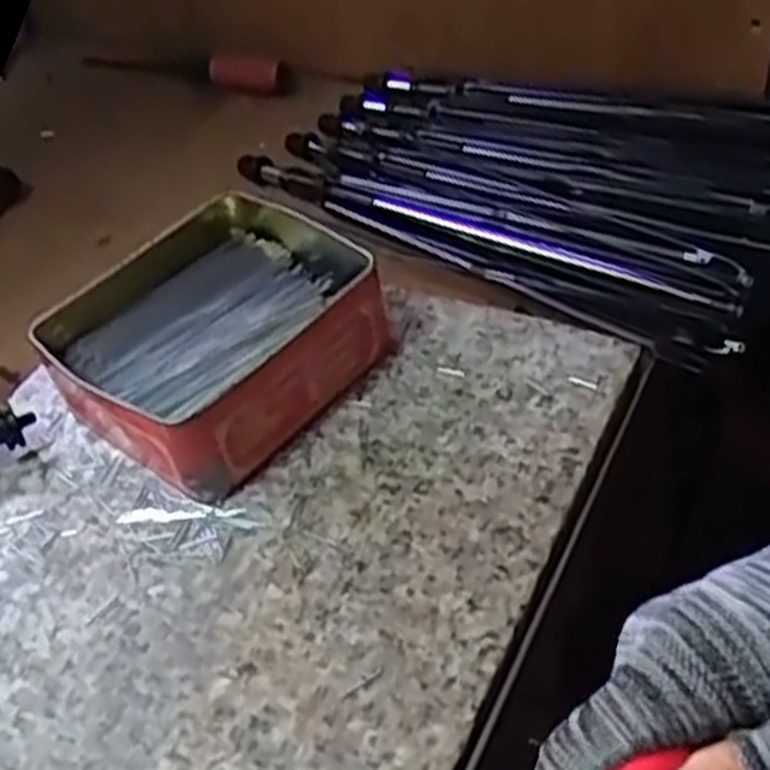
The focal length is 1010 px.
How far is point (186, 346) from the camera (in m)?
0.414
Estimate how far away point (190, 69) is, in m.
0.664
